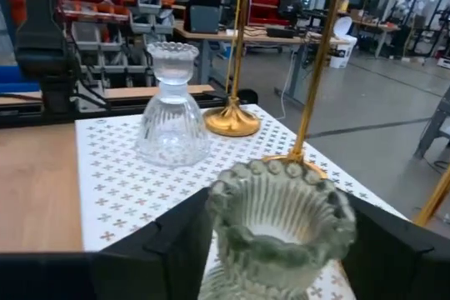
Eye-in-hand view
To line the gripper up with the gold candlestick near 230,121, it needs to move 2.3 cm to the left.
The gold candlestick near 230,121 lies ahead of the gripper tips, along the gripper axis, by 18.9 cm.
